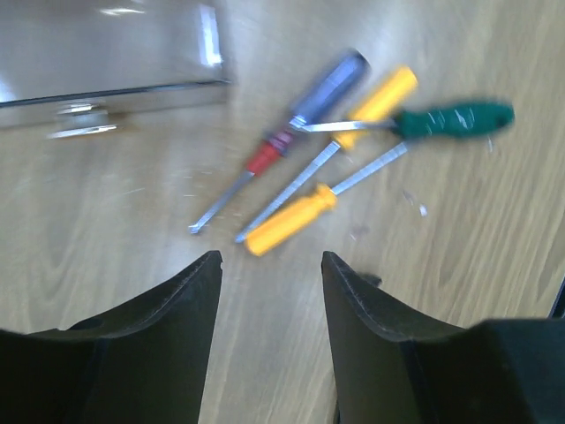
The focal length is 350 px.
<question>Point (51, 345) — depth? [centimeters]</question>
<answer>Its depth is about 4.3 centimeters.</answer>
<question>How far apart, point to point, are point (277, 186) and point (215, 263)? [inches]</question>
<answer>My estimate is 4.7 inches.</answer>
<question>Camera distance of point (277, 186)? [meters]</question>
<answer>Looks like 0.243 meters.</answer>
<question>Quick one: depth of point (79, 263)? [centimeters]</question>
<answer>Around 23.3 centimeters.</answer>
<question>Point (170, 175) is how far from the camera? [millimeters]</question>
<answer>About 231 millimeters.</answer>
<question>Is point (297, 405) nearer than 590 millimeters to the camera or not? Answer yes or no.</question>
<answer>yes</answer>
